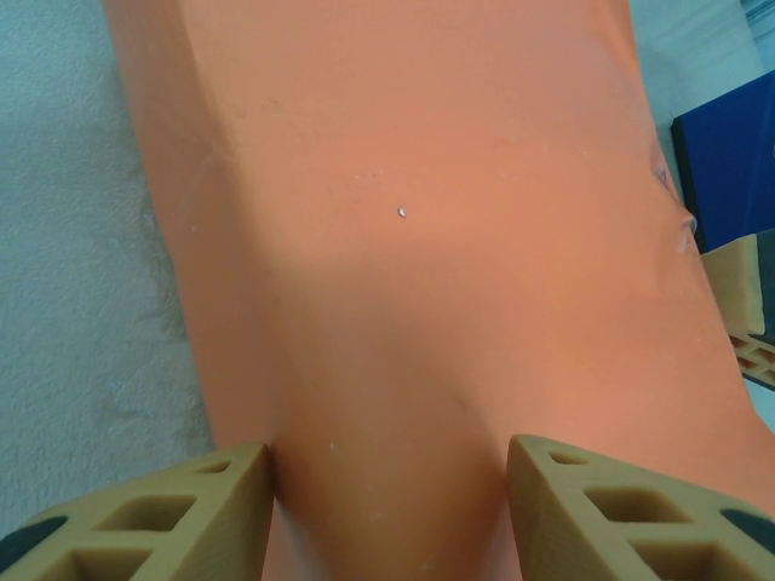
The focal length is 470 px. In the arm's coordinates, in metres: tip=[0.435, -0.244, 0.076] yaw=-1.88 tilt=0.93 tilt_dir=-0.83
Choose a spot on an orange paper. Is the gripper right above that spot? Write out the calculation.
Orange paper: pixel (400, 241)
Where the gripper would land: (386, 459)
Offset right in the picture ≈ -0.002 m
Offset up in the picture ≈ 0.043 m
Picture right, in the arm's axes = (cos(yaw), sin(yaw)) = (cos(-1.88), sin(-1.88)) = (-0.304, -0.953)
Picture up, in the arm's axes = (-sin(yaw), cos(yaw)) = (0.953, -0.304)
Move = offset right × picture right + offset up × picture up = -0.002 × (-0.304, -0.953) + 0.043 × (0.953, -0.304) = (0.042, -0.011) m
Target = tip + move = (0.435, -0.244) + (0.042, -0.011) = (0.477, -0.255) m
Distance to move = √(0.042² + (-0.011)²) = 0.043 m
Lined up (within 0.02 m)? 0.043 ≥ 0.02, so no
